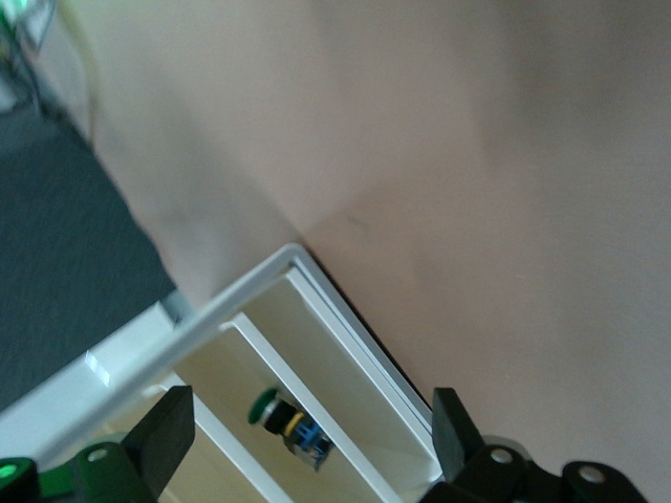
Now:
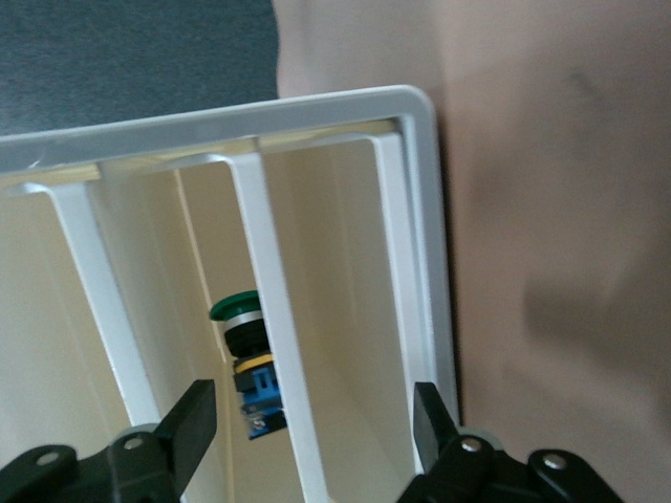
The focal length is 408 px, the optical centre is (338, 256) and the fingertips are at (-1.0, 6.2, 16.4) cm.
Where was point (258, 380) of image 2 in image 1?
[300, 431]
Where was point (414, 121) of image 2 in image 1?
[298, 257]
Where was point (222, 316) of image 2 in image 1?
[256, 418]
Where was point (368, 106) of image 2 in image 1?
[277, 263]
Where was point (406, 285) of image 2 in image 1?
[346, 339]
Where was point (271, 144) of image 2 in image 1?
[244, 303]
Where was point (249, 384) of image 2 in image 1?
[296, 436]
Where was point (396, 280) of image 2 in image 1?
[337, 336]
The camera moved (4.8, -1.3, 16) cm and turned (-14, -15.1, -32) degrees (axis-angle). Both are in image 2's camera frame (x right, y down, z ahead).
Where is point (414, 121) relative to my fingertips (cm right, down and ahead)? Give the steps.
Same point in image 1: (298, 257)
Lens distortion: small
Without the rotation = (298, 257) rotated by (14, 15.1, 32) degrees = (436, 167)
Disparity in y = 167 − 121 = 46 px
Pixels from centre = 167 − 256 = -89 px
Depth = (focal length × move down − pixels from centre × move ahead) ÷ disparity = (408 × (-1.3) − (-89) × 16) ÷ 46 = (-530.4 − (-1424)) ÷ 46 = 893.6 ÷ 46 = 19.4 cm
Right of the camera = (x − centre x) × depth ÷ focal length = (414 − 338) × 19.4 ÷ 408 = 3.6 cm
Down from the camera = (y − centre y) × depth ÷ focal length = (121 − 256) × 19.4 ÷ 408 = -6.4 cm
From the fingertips = (right, down, depth) − fingertips = (3.6, -6.4, 19.4) − (-1.0, 6.2, 16.4) = (4.6, -12.6, 3.0) cm
Would closing now pinch that exact spot? no
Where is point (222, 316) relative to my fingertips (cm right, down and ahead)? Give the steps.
Same point in image 1: (256, 418)
Lens distortion: small
Without the rotation = (256, 418) rotated by (14, 15.1, 32) degrees = (320, 278)
Disparity in x = 320 − 222 = 98 px
Pixels from centre = 320 − 338 = -18 px
Depth = (focal length × move right − pixels from centre × move ahead) ÷ disparity = (408 × 4.8 − (-18) × 16) ÷ 98 = (1958.4 − (-288)) ÷ 98 = 2246.4 ÷ 98 = 22.9 cm
Right of the camera = (x − centre x) × depth ÷ focal length = (222 − 338) × 22.9 ÷ 408 = -6.5 cm
Down from the camera = (y − centre y) × depth ÷ focal length = (316 − 256) × 22.9 ÷ 408 = 3.4 cm
From the fingertips = (right, down, depth) − fingertips = (-6.5, 3.4, 22.9) − (-1.0, 6.2, 16.4) = (-5.5, -2.8, 6.5) cm
Would closing now pinch that exact spot? no
